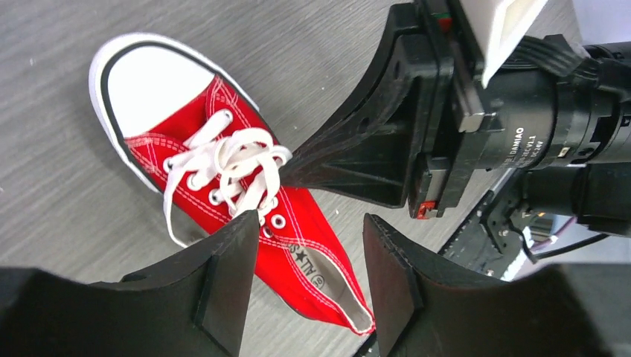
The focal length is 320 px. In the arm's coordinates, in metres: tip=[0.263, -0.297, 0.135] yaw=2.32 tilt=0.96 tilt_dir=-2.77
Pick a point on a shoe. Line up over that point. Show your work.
Shoe: pixel (193, 140)
Where the gripper would land: (262, 207)
Offset right in the image: about -0.040 m
Offset up in the image: about 0.042 m
Image right, in the arm's axes = (cos(yaw), sin(yaw)) = (cos(2.32), sin(2.32)) = (-0.681, 0.732)
Image up, in the arm's axes = (-sin(yaw), cos(yaw)) = (-0.732, -0.681)
Move = offset right * image right + offset up * image up = -0.040 * (-0.681, 0.732) + 0.042 * (-0.732, -0.681) = (-0.004, -0.058) m
Target = tip + move = (0.263, -0.297) + (-0.004, -0.058) = (0.259, -0.355) m
Distance to move = sqrt((-0.004)^2 + (-0.058)^2) = 0.058 m
Lined up already (within 0.02 m)? 0.058 >= 0.02, so no
